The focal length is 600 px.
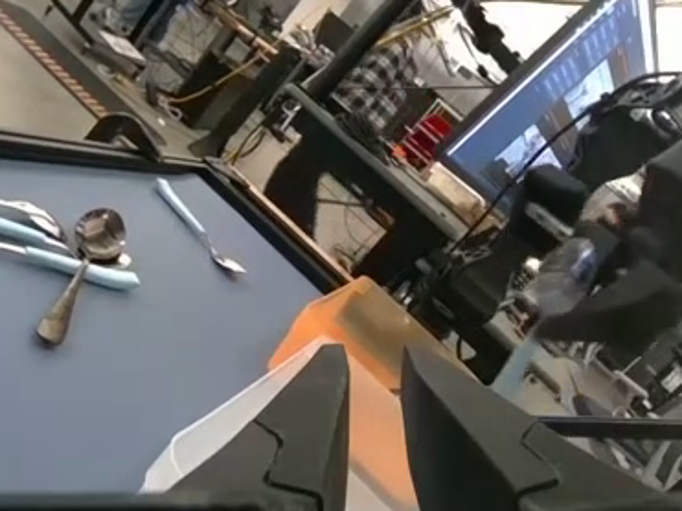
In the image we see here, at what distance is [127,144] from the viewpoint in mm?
673

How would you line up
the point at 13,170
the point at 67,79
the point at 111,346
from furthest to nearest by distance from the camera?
the point at 67,79 > the point at 13,170 > the point at 111,346

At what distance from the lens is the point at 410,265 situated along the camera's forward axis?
1.161 meters

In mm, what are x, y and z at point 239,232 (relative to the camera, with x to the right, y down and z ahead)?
(-128, -29, 748)

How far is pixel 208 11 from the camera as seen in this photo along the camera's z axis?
11.753 ft

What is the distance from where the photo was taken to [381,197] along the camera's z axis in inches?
44.71

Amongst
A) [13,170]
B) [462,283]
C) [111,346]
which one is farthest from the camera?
[462,283]

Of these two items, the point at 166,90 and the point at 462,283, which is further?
the point at 166,90

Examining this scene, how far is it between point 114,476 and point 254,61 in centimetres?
343.9

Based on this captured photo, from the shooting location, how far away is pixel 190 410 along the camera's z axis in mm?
392

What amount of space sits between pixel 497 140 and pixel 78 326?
31.26 inches

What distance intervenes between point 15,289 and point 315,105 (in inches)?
32.21

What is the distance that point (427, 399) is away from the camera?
8.7 centimetres

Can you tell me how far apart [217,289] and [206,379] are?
0.147 m

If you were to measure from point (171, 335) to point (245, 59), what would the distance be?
10.902ft

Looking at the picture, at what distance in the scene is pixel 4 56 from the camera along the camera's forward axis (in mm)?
2717

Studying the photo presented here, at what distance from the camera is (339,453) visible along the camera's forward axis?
0.241 feet

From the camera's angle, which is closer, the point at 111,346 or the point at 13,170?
the point at 111,346

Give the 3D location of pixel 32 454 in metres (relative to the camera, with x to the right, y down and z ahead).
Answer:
(-0.149, 0.096, 0.279)

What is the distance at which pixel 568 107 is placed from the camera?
1051 mm

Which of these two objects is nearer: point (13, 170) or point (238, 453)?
point (238, 453)

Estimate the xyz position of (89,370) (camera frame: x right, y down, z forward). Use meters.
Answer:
(-0.153, 0.070, 0.355)

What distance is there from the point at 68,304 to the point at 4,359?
71 millimetres
